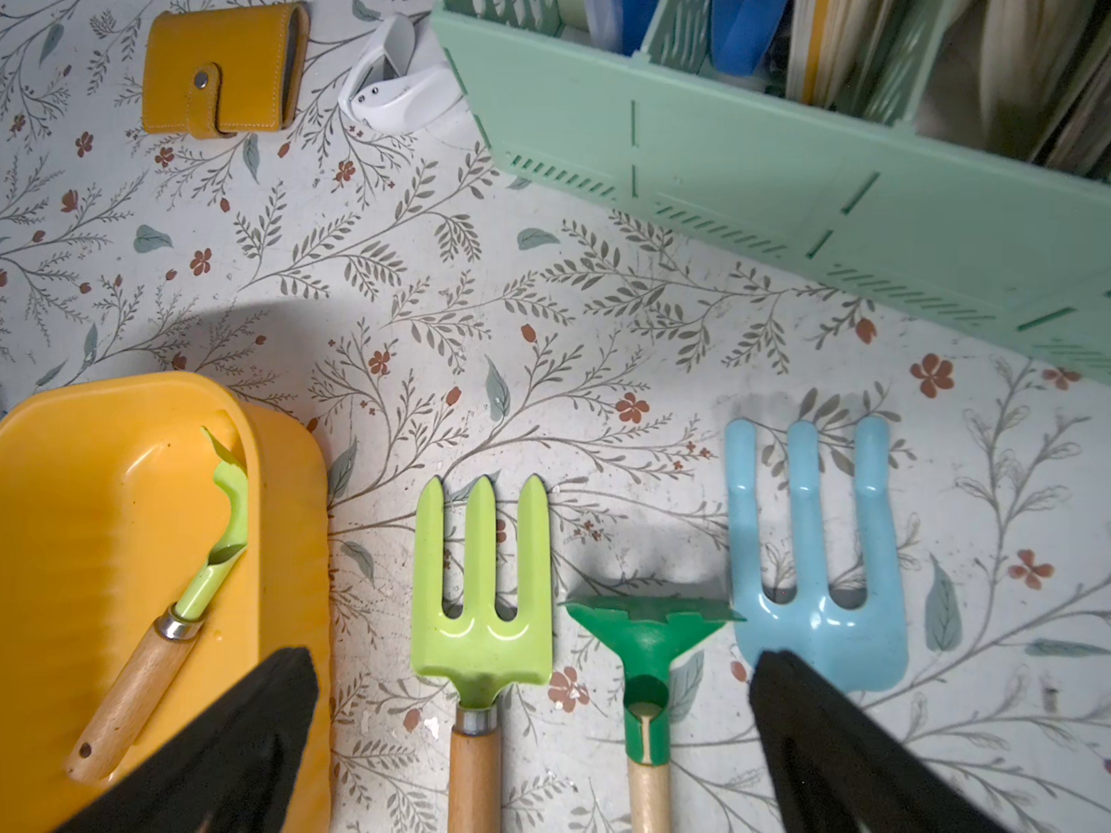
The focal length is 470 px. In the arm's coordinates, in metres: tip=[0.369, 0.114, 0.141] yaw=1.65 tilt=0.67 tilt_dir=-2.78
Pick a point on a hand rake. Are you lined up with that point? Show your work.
Hand rake: pixel (852, 643)
Where the gripper would land, going straight down: (600, 573)
Gap right in the picture ≈ 0.104 m
Gap up in the picture ≈ -0.021 m
Picture right, in the arm's axes = (cos(yaw), sin(yaw)) = (cos(1.65), sin(1.65)) = (-0.079, 0.997)
Picture up, in the arm's axes = (-sin(yaw), cos(yaw)) = (-0.997, -0.079)
Move = gap right × picture right + gap up × picture up = 0.104 × (-0.079, 0.997) + (-0.021) × (-0.997, -0.079) = (0.013, 0.105) m
Target = tip + move = (0.369, 0.114) + (0.013, 0.105) = (0.382, 0.219) m
Distance to move = √(0.013² + 0.105²) = 0.106 m
Lined up (within 0.02 m)? 0.106 ≥ 0.02, so no
